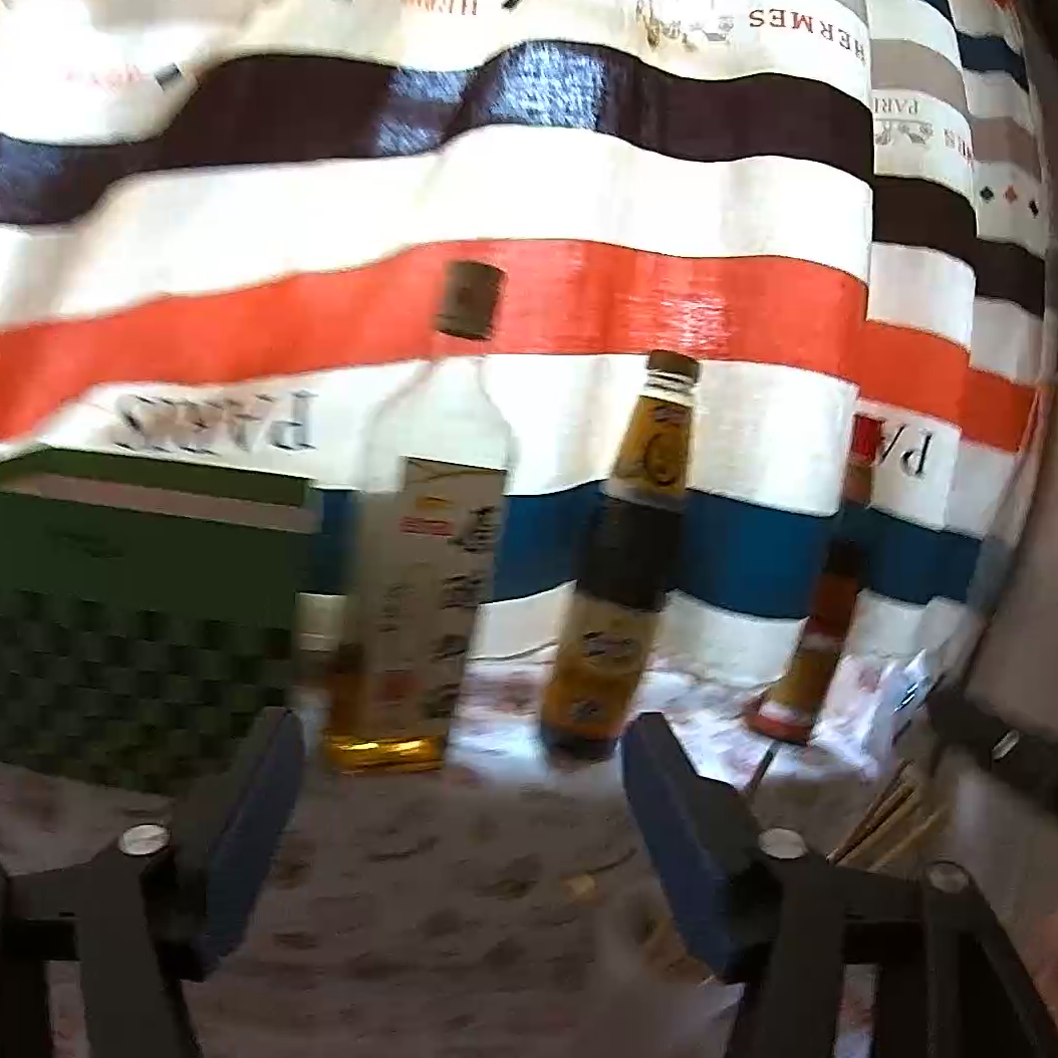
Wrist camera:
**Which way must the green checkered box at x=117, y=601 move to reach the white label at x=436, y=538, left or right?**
right

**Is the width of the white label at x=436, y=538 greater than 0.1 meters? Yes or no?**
No

